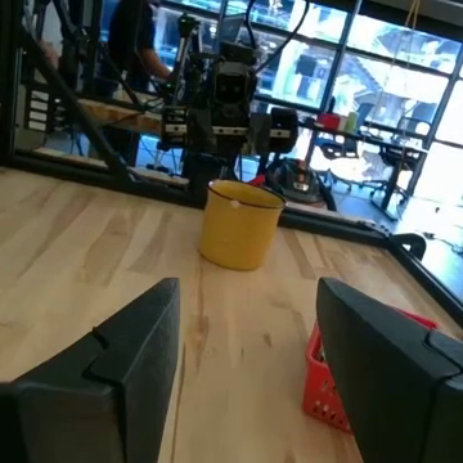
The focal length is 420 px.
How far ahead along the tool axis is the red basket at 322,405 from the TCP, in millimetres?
159 mm.
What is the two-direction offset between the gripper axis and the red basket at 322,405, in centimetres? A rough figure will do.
7 cm to the right, 19 cm down.
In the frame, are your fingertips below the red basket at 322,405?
No.
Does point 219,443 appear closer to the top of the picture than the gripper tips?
No.
